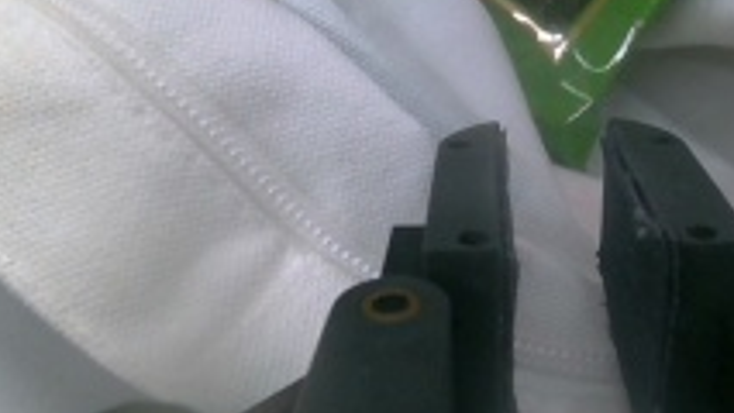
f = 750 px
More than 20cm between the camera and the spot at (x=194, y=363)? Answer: no
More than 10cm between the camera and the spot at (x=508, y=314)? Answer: no
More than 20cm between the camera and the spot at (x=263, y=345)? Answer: no
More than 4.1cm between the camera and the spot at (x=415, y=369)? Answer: yes
